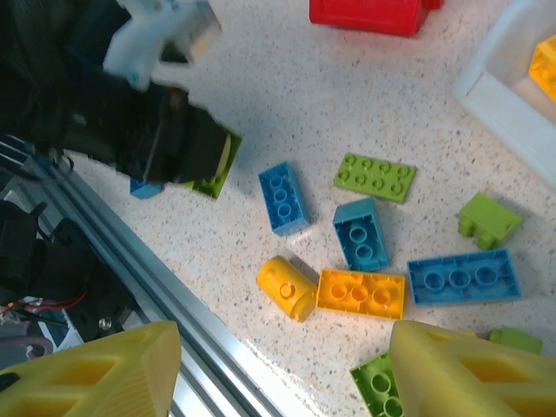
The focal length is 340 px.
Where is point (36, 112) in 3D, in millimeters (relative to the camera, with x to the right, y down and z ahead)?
(-126, -52, 175)

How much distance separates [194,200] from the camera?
0.39 m

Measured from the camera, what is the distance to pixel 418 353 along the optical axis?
0.08 meters

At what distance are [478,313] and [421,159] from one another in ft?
0.42

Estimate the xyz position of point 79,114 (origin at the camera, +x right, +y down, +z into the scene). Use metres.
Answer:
(-0.110, -0.054, 0.186)

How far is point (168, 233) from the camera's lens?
0.38 metres

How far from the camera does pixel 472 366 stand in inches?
2.75

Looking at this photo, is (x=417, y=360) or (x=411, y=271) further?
(x=411, y=271)

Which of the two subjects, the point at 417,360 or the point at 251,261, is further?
the point at 251,261

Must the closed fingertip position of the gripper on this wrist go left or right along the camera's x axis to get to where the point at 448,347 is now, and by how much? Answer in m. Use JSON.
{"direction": "right", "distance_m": 0.035}

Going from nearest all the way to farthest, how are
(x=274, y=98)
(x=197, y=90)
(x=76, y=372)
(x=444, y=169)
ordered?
(x=76, y=372) < (x=444, y=169) < (x=274, y=98) < (x=197, y=90)

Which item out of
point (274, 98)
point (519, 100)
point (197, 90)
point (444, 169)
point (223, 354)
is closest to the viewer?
point (519, 100)

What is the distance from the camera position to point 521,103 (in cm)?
22.9

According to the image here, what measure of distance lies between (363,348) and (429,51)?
280 mm

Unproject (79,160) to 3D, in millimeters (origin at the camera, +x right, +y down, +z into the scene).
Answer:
(-310, -80, 523)

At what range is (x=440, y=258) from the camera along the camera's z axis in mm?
233

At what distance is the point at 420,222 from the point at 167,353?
0.24m

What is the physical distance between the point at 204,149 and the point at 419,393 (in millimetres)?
215

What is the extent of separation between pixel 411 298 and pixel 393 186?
91 mm

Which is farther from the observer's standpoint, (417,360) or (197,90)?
(197,90)

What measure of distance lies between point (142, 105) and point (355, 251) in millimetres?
185

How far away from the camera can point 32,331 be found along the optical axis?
425 mm

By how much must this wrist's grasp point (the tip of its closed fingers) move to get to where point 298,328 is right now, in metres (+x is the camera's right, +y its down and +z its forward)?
(0.015, 0.063, 0.190)

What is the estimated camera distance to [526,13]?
0.728ft

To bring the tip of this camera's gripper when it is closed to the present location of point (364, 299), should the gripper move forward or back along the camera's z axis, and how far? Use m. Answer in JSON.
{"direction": "forward", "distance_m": 0.158}

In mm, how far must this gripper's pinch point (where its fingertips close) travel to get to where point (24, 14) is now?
155

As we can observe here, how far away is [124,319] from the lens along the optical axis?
1.206 feet
